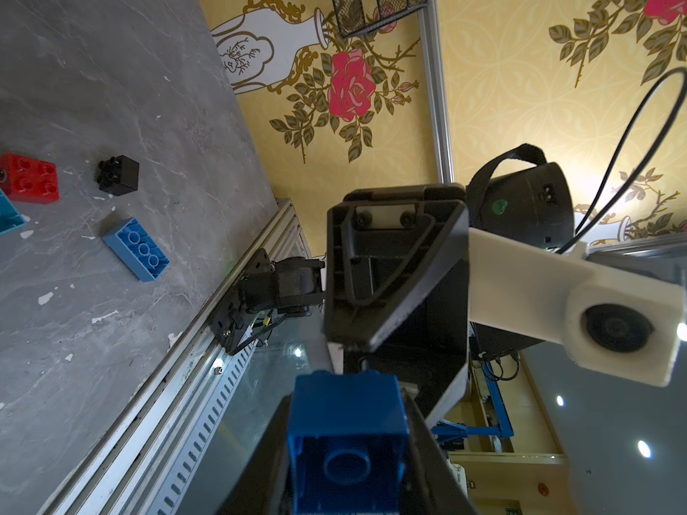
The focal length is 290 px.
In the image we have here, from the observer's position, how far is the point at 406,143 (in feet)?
2.192

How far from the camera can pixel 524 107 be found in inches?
23.37

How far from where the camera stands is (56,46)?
0.928 feet

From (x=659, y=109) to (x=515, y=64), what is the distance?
0.977ft

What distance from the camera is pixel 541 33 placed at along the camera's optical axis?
53.2 centimetres

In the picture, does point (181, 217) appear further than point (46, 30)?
Yes

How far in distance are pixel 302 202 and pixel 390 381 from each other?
0.720 metres

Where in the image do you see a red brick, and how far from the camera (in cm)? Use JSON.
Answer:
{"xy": [28, 177], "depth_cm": 23.4}

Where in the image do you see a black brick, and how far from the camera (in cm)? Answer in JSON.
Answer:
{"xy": [118, 175], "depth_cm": 29.8}

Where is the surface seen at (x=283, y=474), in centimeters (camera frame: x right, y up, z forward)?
(-1.4, -4.7, 6.8)

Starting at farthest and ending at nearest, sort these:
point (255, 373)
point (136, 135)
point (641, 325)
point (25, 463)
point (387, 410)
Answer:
1. point (255, 373)
2. point (136, 135)
3. point (25, 463)
4. point (641, 325)
5. point (387, 410)

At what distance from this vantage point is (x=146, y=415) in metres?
0.320

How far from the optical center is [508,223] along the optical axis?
194mm

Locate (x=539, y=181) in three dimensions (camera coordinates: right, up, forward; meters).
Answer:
(0.130, 0.047, 0.190)

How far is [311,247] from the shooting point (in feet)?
2.769

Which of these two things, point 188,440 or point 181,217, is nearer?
point 188,440

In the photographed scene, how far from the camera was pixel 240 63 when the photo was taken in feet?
2.035

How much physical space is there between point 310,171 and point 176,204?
38.4 cm

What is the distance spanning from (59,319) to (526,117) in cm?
80.0
